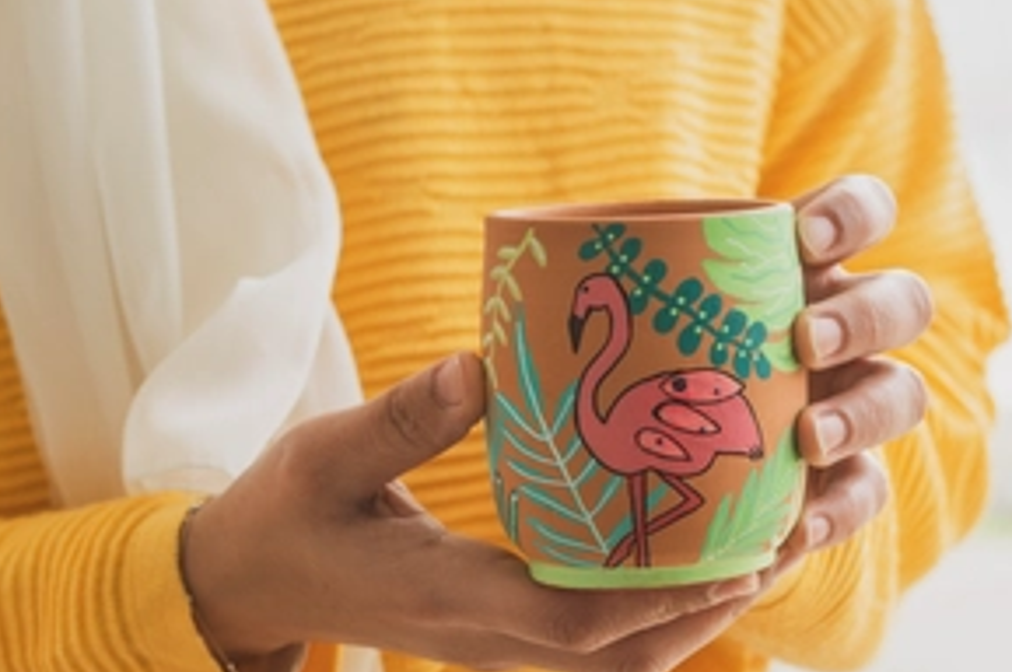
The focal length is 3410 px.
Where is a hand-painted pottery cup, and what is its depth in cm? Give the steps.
Pixel: (642, 386)
Edge pixels: (642, 204), (646, 582)
Span in pixels = √((646 − 642)² + (582 − 204)²) = 378 px
True span ≈ 10.6 cm
Depth = focal length × true span ÷ span in pixels = 3410 × 10.6 ÷ 378 = 95.6 cm
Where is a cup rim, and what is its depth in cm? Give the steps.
Pixel: (635, 208)
Edge pixels: (484, 218), (789, 204)
Span in pixels = √((789 − 484)² + (218 − 204)²) = 305 px
True span ≈ 8.8 cm
Depth = focal length × true span ÷ span in pixels = 3410 × 8.8 ÷ 305 = 98.4 cm
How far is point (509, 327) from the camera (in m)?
0.963
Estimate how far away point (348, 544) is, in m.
1.036
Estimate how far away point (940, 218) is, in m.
1.313
